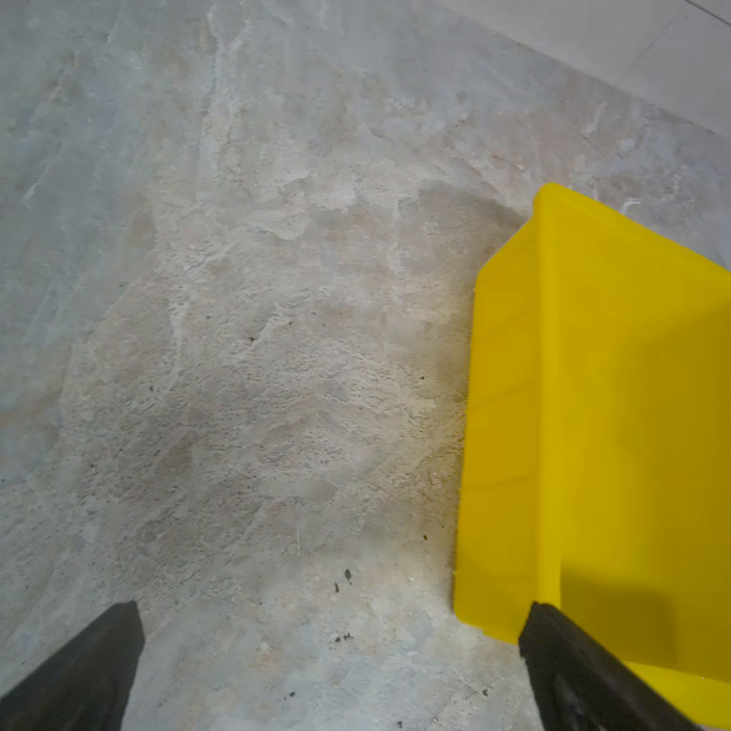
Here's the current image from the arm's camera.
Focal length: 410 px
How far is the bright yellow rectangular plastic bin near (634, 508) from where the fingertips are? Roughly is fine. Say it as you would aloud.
twenty-six centimetres
